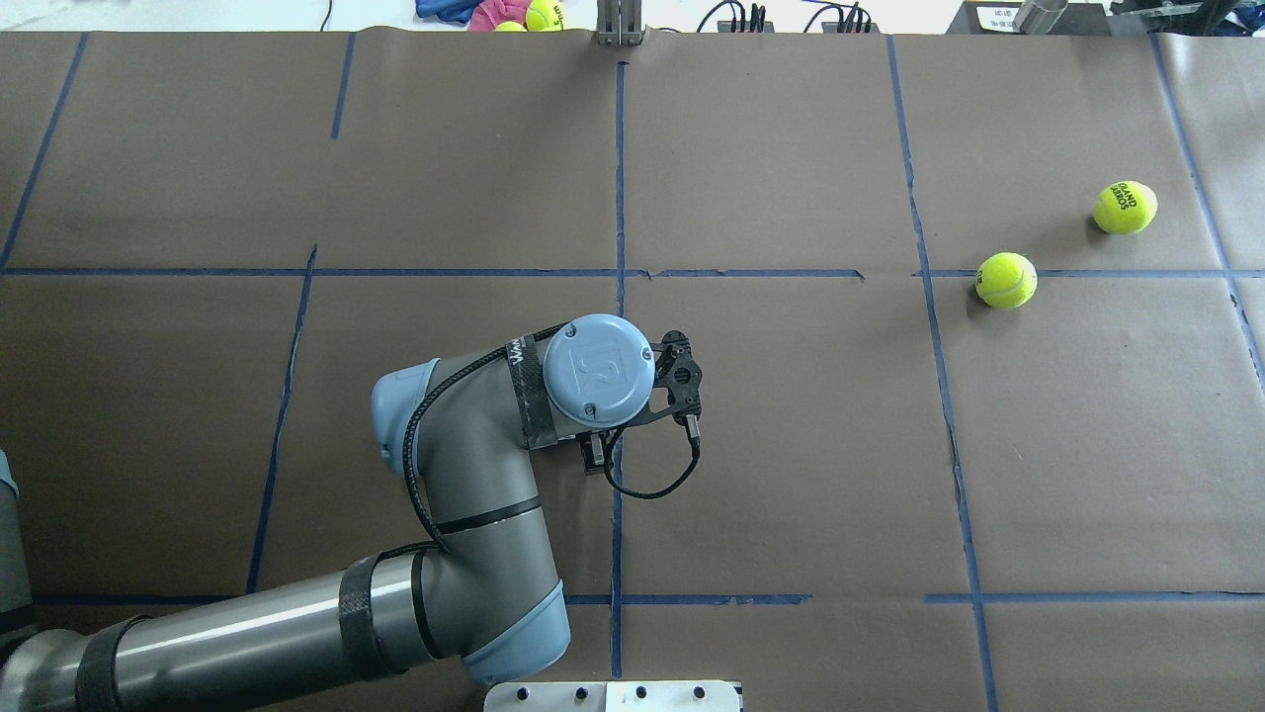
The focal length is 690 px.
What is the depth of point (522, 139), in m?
0.971
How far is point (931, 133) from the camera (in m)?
0.979
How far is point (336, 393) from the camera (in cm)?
83.2
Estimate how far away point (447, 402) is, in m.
0.466
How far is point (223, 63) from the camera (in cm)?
101.9
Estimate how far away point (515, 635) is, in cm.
44.8
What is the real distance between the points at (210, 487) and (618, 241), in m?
0.568
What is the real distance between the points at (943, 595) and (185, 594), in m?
0.830
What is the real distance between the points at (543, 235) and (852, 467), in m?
0.486
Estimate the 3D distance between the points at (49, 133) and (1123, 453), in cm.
147.2
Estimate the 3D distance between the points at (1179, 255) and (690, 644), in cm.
81.0
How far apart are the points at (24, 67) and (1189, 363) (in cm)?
163.7
